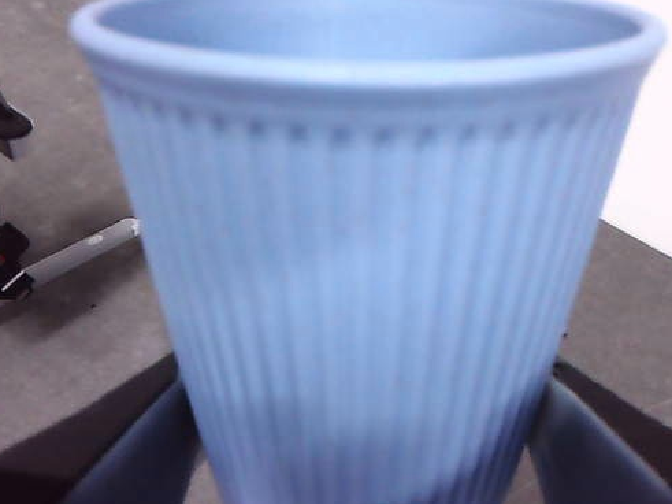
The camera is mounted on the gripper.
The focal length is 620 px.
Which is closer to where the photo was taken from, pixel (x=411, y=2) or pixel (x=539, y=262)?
pixel (x=539, y=262)
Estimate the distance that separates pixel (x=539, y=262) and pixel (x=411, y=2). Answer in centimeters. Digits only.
6.4
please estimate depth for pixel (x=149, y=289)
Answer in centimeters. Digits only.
57.9
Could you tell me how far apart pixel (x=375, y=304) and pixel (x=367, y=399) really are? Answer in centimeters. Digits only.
1.5
